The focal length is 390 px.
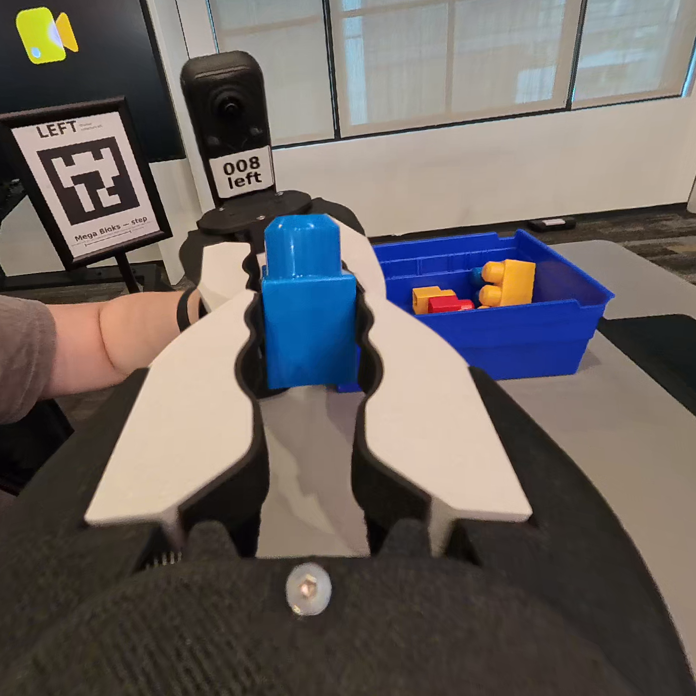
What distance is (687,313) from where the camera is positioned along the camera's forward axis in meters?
0.541

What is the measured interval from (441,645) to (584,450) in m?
0.385

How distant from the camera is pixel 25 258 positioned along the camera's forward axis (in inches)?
100.68

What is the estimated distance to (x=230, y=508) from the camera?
7.2cm

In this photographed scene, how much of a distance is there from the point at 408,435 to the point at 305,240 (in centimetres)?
7.1

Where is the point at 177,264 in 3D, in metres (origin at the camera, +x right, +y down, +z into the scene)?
(-1.237, -0.619, 2.663)

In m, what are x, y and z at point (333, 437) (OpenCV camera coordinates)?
(-0.017, 0.088, 0.409)

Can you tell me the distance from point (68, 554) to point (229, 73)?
22.3 cm

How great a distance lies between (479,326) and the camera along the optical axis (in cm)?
40.3

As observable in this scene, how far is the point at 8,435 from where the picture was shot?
54.2 centimetres

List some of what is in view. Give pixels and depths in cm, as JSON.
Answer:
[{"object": "blue bin", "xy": [504, 340], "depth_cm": 41.9}, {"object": "framed marker sign", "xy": [86, 178], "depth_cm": 75.3}]

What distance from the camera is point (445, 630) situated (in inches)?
2.00

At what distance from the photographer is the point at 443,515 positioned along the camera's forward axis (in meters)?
0.067

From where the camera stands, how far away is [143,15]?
3.407 feet

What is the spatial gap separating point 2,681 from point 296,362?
0.097 meters
